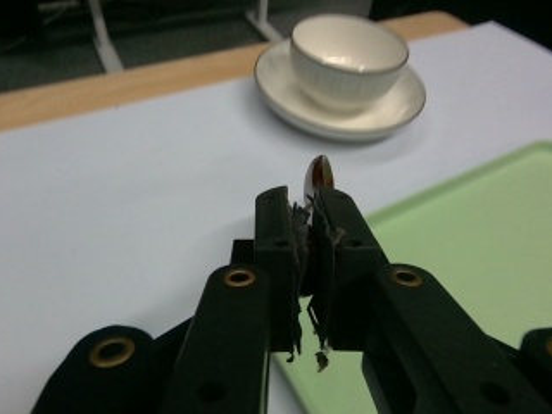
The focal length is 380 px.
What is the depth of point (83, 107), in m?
0.404
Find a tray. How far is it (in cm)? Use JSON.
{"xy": [516, 232], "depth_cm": 31.6}
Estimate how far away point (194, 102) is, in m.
0.395
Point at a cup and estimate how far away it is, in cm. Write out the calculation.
Position in the image: (347, 52)
Edges: (291, 35), (391, 85)
Apparent size = √((391 - 291)² + (85 - 35)²) = 112 px
True size ≈ 11.0 cm
Depth = focal length × true size / apparent size = 380 × 11.0 / 112 = 37.3 cm
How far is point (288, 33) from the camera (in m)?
1.900
